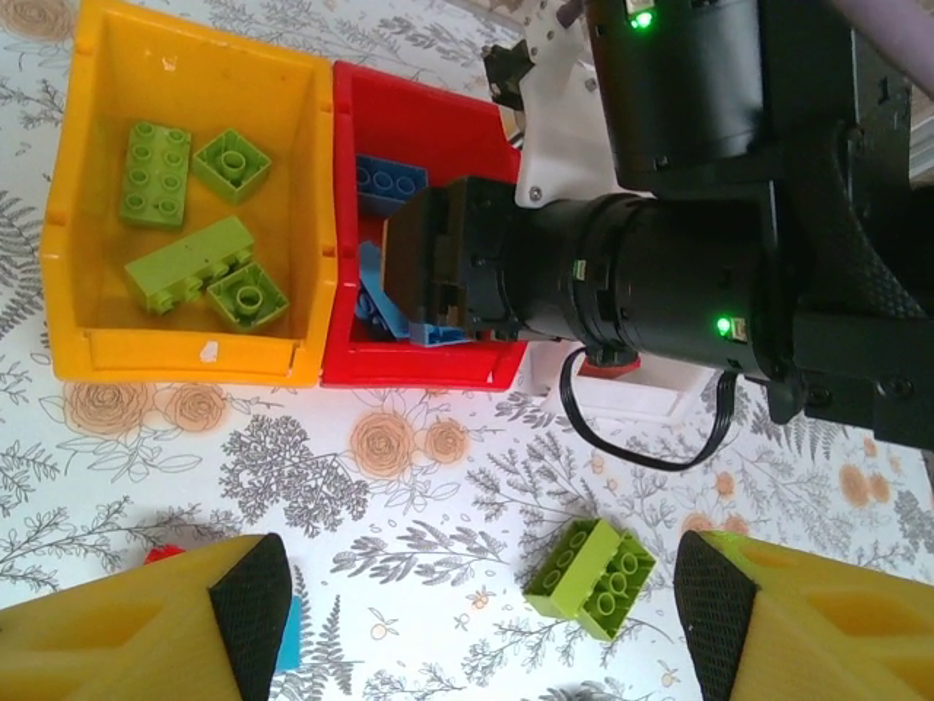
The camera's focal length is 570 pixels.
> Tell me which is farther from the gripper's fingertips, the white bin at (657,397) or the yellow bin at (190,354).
the white bin
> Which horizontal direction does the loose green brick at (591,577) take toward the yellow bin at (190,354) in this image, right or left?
left
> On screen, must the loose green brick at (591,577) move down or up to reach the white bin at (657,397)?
up
